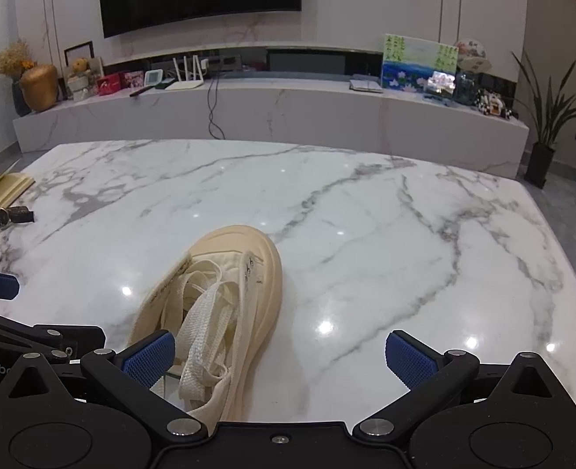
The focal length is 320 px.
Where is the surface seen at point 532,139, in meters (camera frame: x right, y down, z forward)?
(1.326, -0.534, 1.370)

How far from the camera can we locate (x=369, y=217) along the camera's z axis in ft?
1.411

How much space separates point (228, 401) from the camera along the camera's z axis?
0.170 metres

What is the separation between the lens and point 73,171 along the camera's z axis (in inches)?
23.04

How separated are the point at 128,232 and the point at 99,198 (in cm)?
13.9

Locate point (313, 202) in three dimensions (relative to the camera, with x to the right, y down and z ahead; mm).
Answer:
(36, -44, 458)

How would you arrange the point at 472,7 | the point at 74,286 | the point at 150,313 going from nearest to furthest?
the point at 150,313 → the point at 74,286 → the point at 472,7

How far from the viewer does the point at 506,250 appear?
373 millimetres

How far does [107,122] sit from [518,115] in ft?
7.596

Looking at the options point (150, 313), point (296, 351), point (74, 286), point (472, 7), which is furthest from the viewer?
point (472, 7)

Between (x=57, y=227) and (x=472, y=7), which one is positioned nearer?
(x=57, y=227)

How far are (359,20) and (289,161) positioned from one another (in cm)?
129.6

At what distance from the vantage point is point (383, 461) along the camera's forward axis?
1.79 inches

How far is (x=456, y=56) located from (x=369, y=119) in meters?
0.605

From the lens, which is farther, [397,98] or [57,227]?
[397,98]

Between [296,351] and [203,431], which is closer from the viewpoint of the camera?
[203,431]

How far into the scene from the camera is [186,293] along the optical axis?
25.3cm

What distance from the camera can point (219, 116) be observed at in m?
1.584

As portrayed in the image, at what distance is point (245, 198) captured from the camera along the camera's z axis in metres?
0.468

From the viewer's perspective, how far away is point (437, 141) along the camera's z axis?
56.25 inches

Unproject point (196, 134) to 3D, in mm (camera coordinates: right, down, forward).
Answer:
(-488, -541, 1667)

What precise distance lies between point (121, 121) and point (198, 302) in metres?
1.880

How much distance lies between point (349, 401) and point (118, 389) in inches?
8.38
